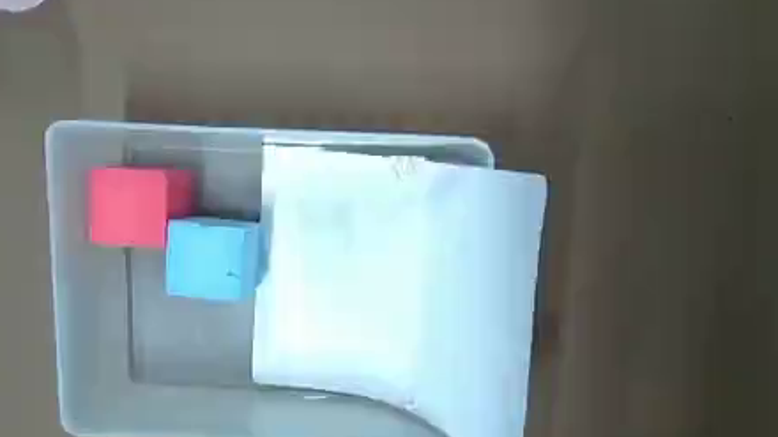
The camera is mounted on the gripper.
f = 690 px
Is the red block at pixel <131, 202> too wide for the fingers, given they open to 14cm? No.
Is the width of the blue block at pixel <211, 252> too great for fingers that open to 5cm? Yes.
